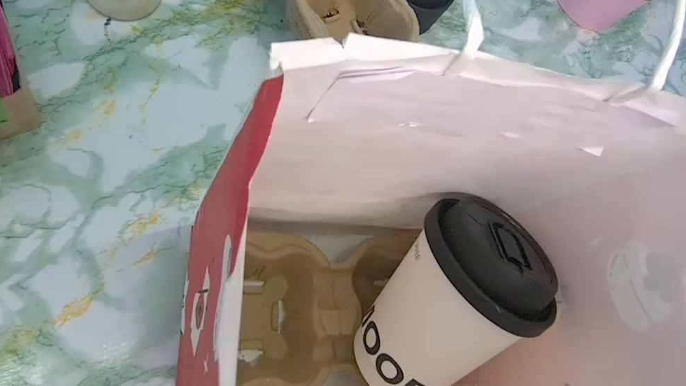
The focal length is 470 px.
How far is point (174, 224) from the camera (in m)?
0.361
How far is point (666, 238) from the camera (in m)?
0.224
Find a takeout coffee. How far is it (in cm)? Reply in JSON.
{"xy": [469, 294], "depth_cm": 24.6}
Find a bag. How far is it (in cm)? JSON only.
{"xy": [478, 127], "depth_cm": 20.5}
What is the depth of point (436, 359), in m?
0.277
